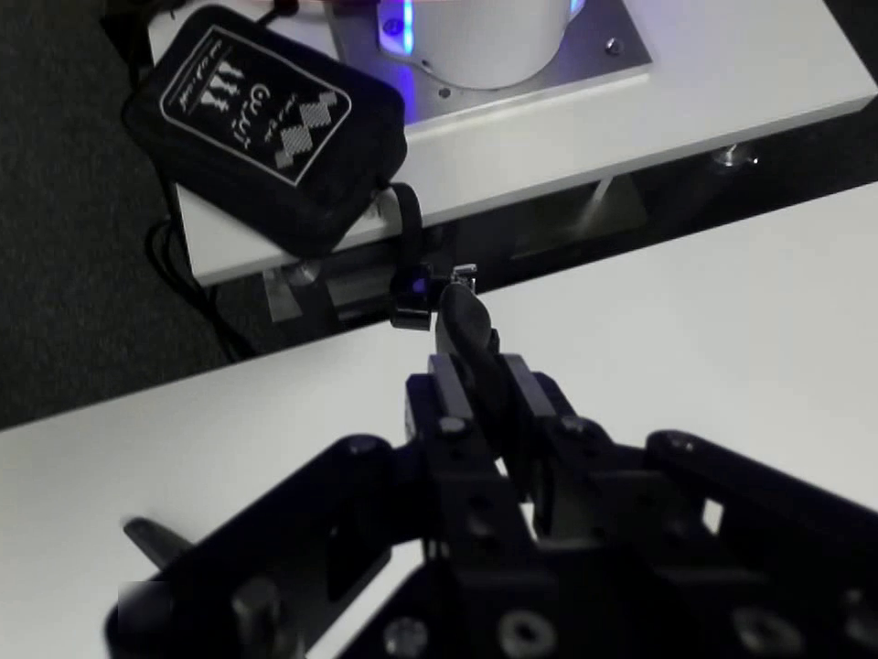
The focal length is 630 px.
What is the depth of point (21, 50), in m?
1.591
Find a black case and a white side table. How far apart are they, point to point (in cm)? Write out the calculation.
Black case: at (268, 128), depth ≈ 47.8 cm
White side table: at (697, 92), depth ≈ 54.7 cm
Gap across the image ≈ 36.9 cm
Depth gap = 54.7 - 47.8 = 6.9 cm
Distance = √(gap across the image² + depth gap²) = √(36.9² + 6.9²) = 37.5 cm
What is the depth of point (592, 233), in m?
0.998
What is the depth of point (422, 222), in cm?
50.7
